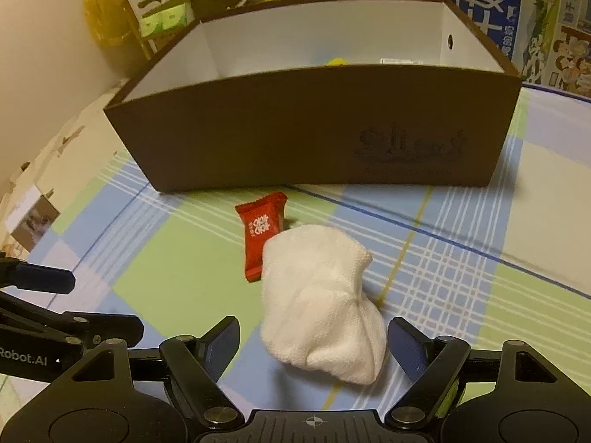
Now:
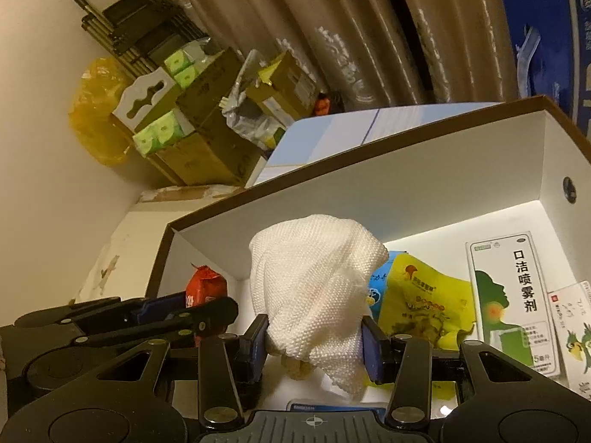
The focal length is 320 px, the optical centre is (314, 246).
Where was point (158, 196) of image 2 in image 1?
hidden
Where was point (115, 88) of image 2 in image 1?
out of view
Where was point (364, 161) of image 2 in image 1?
[333, 1]
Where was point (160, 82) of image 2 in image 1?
out of view
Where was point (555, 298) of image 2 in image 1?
hidden
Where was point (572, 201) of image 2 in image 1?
[451, 47]
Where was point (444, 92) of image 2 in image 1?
hidden
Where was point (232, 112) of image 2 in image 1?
hidden
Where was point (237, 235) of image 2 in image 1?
[240, 34]
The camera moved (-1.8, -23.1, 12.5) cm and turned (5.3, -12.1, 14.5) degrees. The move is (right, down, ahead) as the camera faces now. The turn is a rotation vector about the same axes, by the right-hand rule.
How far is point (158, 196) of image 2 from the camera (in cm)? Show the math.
In image 1: hidden, so can't triangulate
Estimated depth ≈ 132.3 cm
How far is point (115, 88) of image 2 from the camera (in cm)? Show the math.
In image 1: out of view, so can't triangulate
Estimated depth ≈ 103.4 cm
